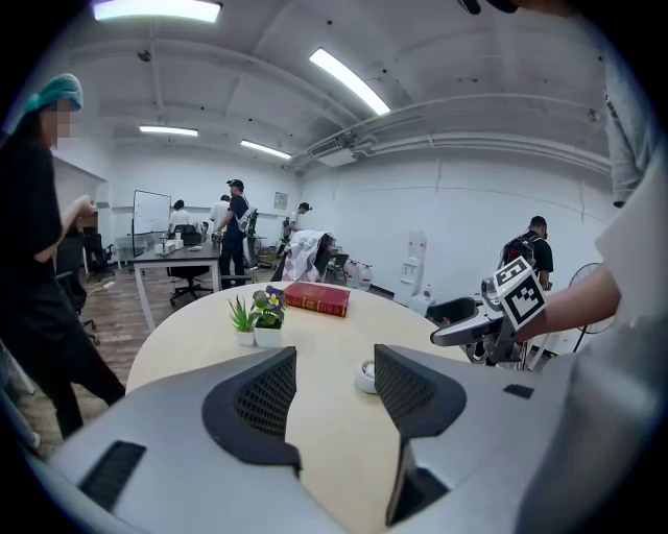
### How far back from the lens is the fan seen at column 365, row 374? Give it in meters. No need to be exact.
0.3

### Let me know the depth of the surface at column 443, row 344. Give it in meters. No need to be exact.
0.2

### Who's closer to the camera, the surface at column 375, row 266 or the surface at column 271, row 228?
surface at column 375, row 266

